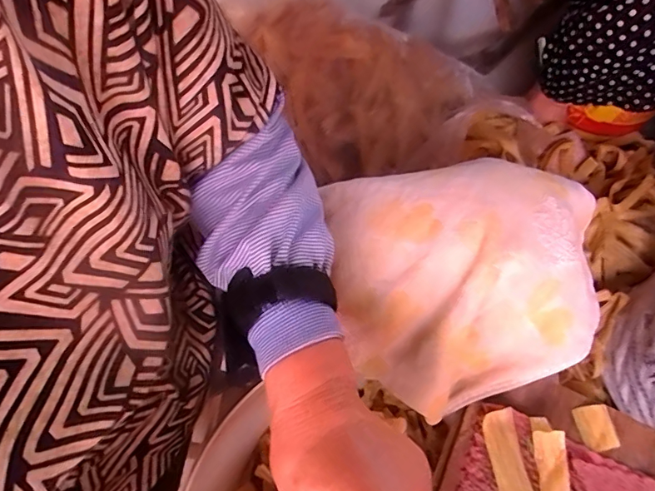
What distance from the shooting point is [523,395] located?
378mm

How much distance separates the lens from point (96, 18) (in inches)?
7.82

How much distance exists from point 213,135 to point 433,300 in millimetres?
185

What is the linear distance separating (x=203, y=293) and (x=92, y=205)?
0.172 metres

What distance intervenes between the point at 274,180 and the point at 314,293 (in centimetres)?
8.0

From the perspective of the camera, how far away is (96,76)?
8.51 inches

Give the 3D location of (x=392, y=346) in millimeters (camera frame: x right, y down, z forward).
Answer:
(53, 81, 375)

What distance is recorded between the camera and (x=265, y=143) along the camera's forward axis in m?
0.309

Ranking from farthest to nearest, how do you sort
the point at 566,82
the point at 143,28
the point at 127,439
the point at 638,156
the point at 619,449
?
the point at 638,156 → the point at 566,82 → the point at 619,449 → the point at 127,439 → the point at 143,28

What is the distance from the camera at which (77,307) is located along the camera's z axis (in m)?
0.233

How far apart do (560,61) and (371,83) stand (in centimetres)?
27.3

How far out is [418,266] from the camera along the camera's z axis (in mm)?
334

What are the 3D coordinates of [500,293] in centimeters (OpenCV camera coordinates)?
(12.1, 3.3, 32.1)

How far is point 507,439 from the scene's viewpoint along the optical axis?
0.346m

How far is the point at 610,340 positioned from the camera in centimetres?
62.6

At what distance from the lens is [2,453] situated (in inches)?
7.69

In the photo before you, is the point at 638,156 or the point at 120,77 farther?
the point at 638,156

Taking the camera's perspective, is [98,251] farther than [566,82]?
No

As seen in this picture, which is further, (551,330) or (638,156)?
(638,156)

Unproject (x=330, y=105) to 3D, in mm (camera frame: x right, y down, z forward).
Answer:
(6, -205, 684)

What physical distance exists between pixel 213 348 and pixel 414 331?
0.159m

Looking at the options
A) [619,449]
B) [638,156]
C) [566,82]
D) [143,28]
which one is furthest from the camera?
[638,156]

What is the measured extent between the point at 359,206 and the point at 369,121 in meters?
0.331
